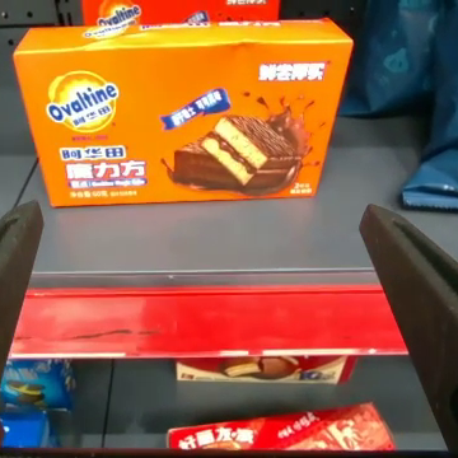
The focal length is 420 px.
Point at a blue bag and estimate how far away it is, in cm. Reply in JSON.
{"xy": [389, 88], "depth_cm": 35.7}
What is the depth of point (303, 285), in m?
0.228
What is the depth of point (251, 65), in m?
0.222
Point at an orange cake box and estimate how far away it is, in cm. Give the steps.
Pixel: (181, 110)
Opposite edges: (29, 117), (336, 108)
Apparent span = sqrt((336 - 29)^2 + (117 - 108)^2) = 307 px
Physical span ≈ 17.7 cm
Depth = focal length * physical span / apparent span = 420 * 17.7 / 307 = 24.2 cm
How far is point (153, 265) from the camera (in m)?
0.235
